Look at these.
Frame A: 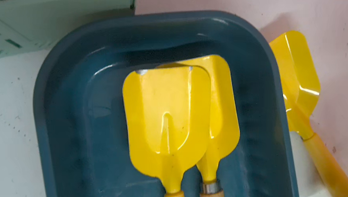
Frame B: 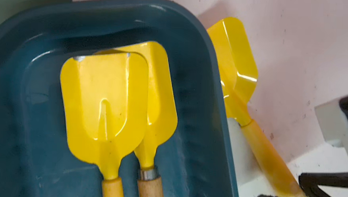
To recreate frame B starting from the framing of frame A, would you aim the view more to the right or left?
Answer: right
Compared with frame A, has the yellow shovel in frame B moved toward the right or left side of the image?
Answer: left
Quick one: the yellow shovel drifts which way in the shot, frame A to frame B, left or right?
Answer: left
